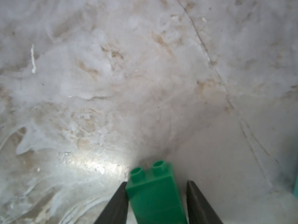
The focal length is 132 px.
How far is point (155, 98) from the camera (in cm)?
9.2
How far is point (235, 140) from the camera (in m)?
0.092
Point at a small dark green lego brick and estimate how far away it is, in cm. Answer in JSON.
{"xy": [153, 192], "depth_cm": 8.3}
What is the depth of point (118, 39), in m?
0.089
